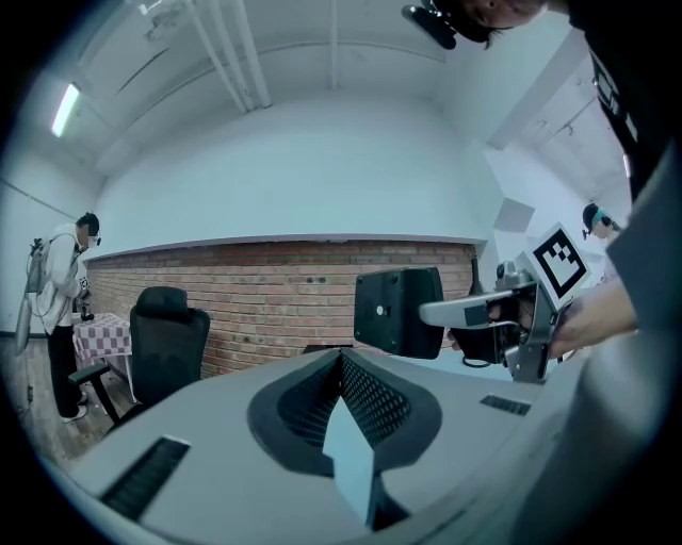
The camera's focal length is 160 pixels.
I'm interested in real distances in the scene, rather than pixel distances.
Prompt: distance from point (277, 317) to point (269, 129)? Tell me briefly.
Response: Estimated: 134.6 cm.

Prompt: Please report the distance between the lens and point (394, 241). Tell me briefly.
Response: That's 91.9 cm.

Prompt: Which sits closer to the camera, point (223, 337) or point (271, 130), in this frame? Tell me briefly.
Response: Pretty sure it's point (223, 337).

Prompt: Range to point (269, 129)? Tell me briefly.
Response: 91.6 cm or so.

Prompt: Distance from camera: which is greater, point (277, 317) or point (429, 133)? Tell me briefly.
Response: Point (429, 133) lies farther out.

